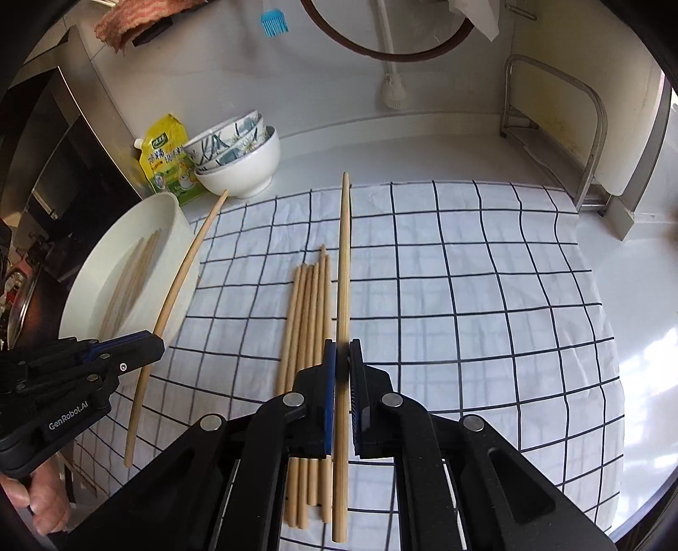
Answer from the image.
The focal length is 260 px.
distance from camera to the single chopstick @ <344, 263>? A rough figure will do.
Depth: 6 in.

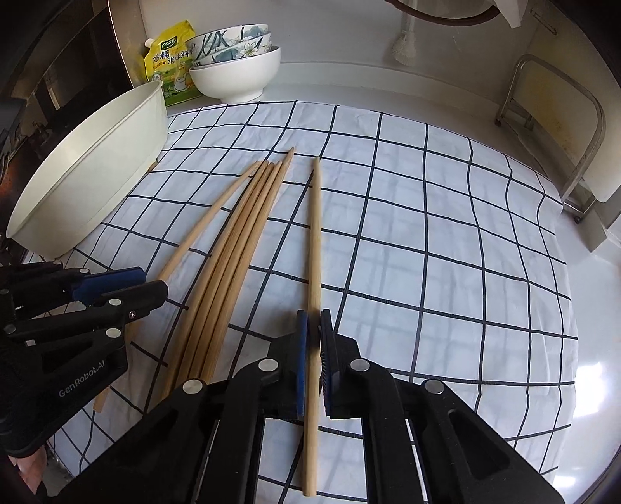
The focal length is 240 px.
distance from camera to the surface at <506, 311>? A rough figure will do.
Depth: 5 in.

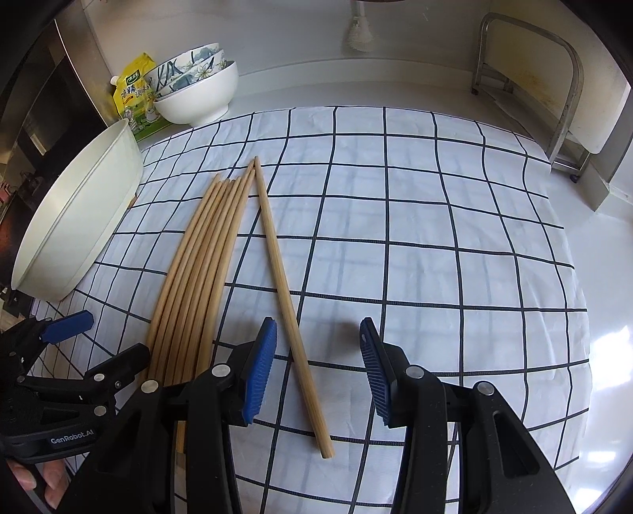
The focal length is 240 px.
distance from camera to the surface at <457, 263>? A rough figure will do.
Depth: 5 in.

